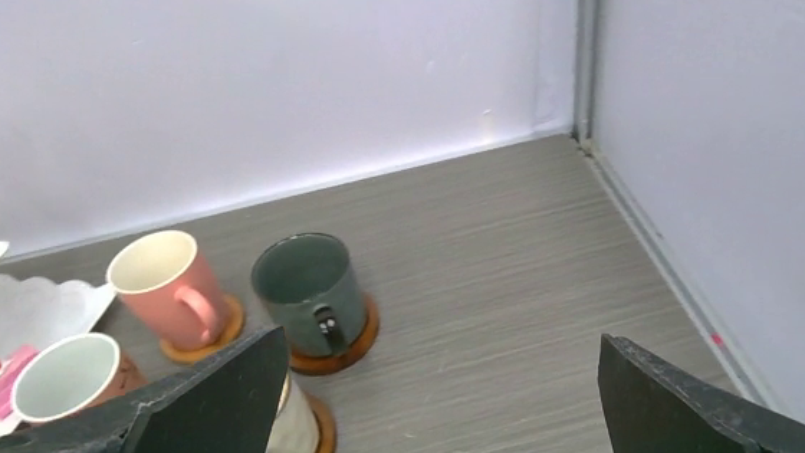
If the camera had to dodge the pink mug @ (193, 305), which way should it dodge, right or left?
[A] right
[B] left
Answer: A
In photo terms, if a rope tied to the pink mug @ (193, 305) is pulled leftwards, does the pink mug @ (193, 305) move toward the centre or away from the centre?
[A] away from the centre
[B] toward the centre
Answer: A
